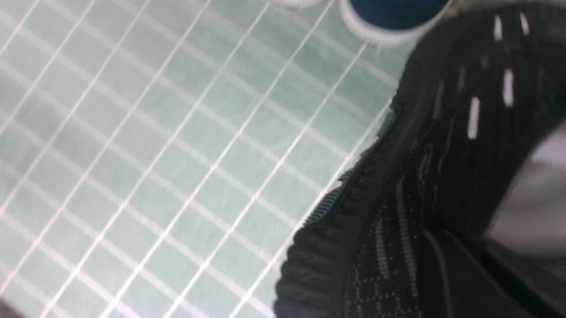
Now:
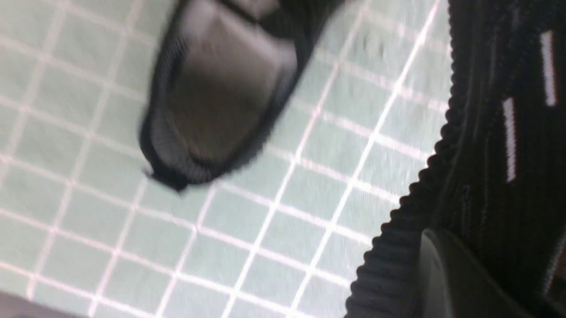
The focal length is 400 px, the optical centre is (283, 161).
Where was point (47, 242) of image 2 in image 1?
out of view
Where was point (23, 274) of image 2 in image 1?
out of view
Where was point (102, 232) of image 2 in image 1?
out of view
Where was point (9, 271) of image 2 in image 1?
out of view
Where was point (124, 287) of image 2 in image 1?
out of view
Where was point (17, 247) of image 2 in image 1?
out of view
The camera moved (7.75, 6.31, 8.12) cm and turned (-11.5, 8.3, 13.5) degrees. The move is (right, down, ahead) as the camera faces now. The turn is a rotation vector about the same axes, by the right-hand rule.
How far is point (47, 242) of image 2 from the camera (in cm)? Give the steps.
In image 1: out of view, so can't triangulate
Estimated depth ≈ 31.3 cm
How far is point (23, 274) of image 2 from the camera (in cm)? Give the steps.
In image 1: out of view, so can't triangulate
Estimated depth ≈ 31.6 cm
